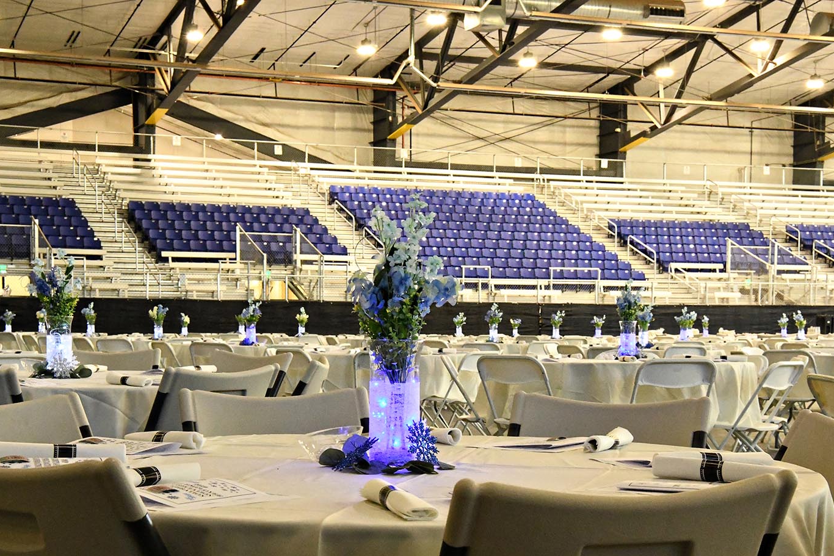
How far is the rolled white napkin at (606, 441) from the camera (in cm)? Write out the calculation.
Opposite edges: (585, 448), (631, 433)
Physical size ≈ 10.4 cm
Size in the image = √((631 − 585)² + (448 − 433)²) = 48 px
Focal length ≈ 1130 px
Distance from the camera = focal length × physical size ÷ size in the image = 1130 × 10.4 ÷ 48 = 244.8 cm
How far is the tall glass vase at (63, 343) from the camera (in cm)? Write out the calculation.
Opposite edges: (50, 320), (59, 378)
Physical size ≈ 24.2 cm
Size in the image = √((59 − 50)² + (378 − 320)²) = 59 px
Distance from the camera = focal length × physical size ÷ size in the image = 1130 × 24.2 ÷ 59 = 463.5 cm
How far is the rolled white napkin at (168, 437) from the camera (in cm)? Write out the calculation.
Opposite edges: (124, 436), (204, 441)
Physical size ≈ 17.1 cm
Size in the image = √((204 − 124)² + (441 − 436)²) = 80 px
Distance from the camera = focal length × physical size ÷ size in the image = 1130 × 17.1 ÷ 80 = 241.5 cm
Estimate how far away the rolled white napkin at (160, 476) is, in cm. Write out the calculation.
Opposite edges: (129, 476), (200, 470)
Physical size ≈ 12.3 cm
Size in the image = √((200 − 129)² + (476 − 470)²) = 71 px
Distance from the camera = focal length × physical size ÷ size in the image = 1130 × 12.3 ÷ 71 = 195.8 cm
